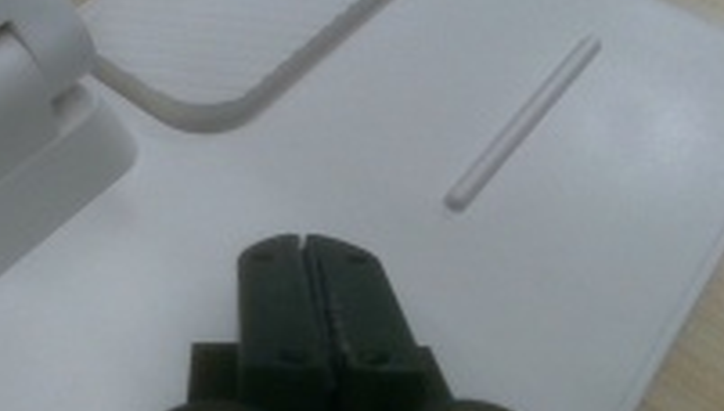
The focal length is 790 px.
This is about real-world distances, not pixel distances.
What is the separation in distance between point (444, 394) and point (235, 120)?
75mm

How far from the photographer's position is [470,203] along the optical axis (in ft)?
0.450

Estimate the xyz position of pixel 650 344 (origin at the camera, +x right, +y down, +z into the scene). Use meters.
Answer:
(0.043, 0.021, 0.126)

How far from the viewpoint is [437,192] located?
137 millimetres

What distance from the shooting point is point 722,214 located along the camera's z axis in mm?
145

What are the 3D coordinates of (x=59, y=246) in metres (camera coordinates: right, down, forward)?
(-0.048, 0.006, 0.118)

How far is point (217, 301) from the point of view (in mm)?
117

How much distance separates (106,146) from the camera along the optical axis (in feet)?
0.405

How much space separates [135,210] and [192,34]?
0.041 metres

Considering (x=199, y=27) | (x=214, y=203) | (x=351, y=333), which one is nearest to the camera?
(x=351, y=333)

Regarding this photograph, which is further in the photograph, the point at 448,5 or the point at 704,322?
the point at 448,5

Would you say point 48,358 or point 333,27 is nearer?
point 48,358

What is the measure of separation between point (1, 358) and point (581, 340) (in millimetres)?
86

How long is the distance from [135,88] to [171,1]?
0.95 inches

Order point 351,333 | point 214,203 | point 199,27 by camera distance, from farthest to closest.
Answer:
point 199,27 → point 214,203 → point 351,333

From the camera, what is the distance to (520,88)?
0.512 feet

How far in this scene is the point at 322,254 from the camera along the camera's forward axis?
97 millimetres

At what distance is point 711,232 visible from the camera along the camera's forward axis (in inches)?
5.61

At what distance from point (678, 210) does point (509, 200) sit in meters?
0.029

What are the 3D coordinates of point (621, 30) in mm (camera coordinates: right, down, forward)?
(51, -35, 171)

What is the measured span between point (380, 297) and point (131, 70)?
2.96 inches

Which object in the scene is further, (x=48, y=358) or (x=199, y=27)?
(x=199, y=27)

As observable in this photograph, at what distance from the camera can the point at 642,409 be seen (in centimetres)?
13.4
